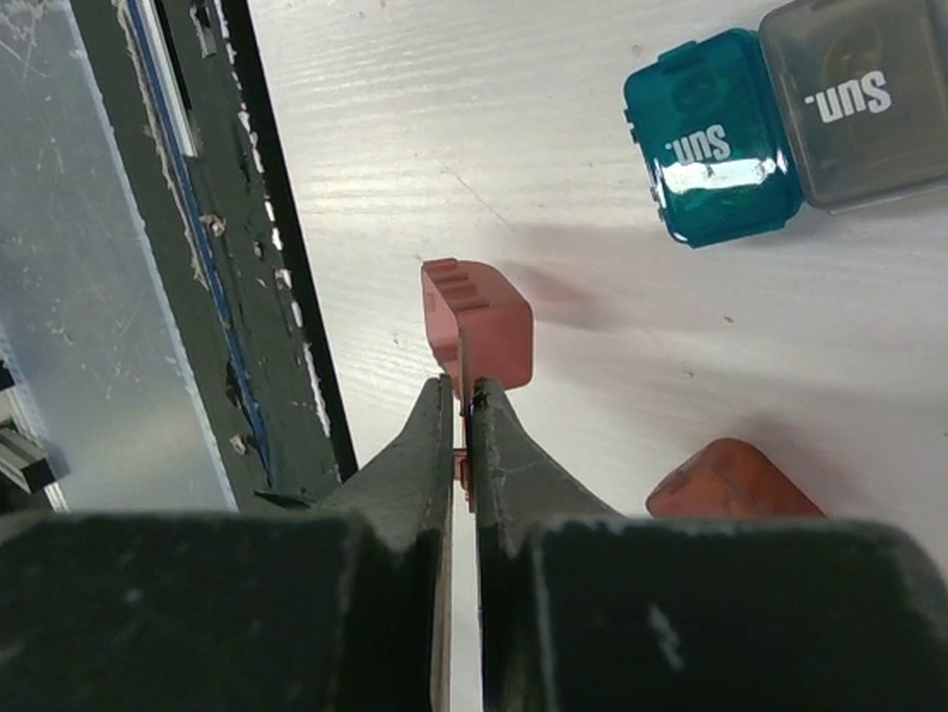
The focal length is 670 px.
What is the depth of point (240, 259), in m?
0.304
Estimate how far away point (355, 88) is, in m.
0.222
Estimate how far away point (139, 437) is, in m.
0.474
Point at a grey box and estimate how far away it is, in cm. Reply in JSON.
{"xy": [861, 55], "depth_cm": 11.3}
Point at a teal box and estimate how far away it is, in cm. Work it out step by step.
Pixel: (702, 115)
Edge pixels: (682, 46), (739, 236)
Size in the image = √((739 − 682)² + (236 − 46)²) = 198 px
True size ≈ 4.0 cm
Depth = focal length × true size / size in the image = 670 × 4.0 / 198 = 13.5 cm
